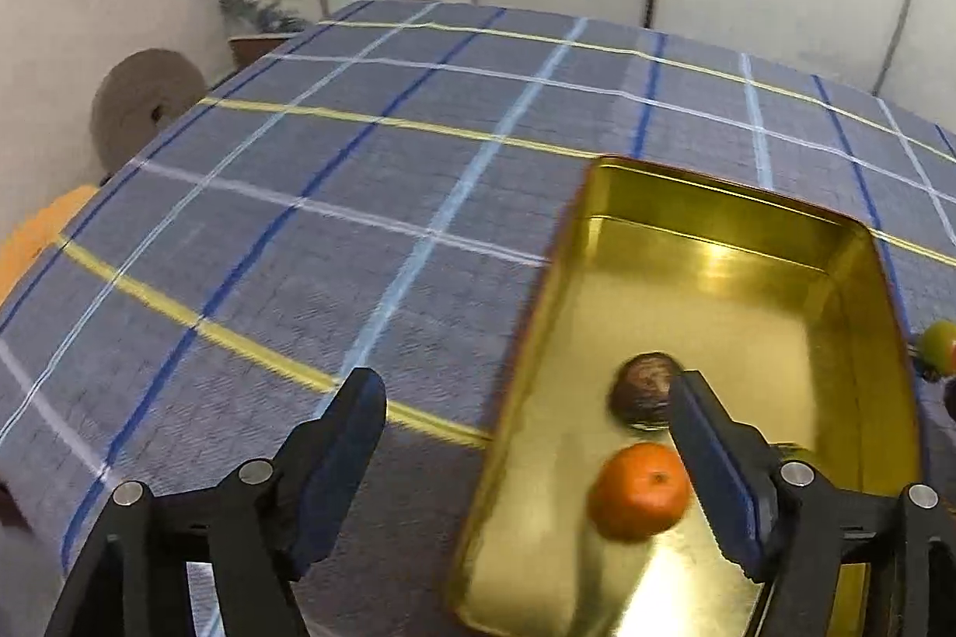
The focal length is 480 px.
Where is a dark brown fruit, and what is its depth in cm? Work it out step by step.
Position in the image: (643, 383)
Endpoints: (632, 429), (651, 352)
Size in pixels = √((651 − 632)² + (429 − 352)²) = 79 px
Real size ≈ 3.4 cm
Distance = focal length × real size ÷ size in pixels = 480 × 3.4 ÷ 79 = 20.7 cm
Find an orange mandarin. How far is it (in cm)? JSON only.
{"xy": [639, 491], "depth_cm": 15.2}
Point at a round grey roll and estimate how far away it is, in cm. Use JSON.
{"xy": [144, 103], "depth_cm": 110.4}
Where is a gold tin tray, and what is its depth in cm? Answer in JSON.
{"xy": [871, 298], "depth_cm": 20.9}
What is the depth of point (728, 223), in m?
0.264
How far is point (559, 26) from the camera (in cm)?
53.1
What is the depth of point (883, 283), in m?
0.200
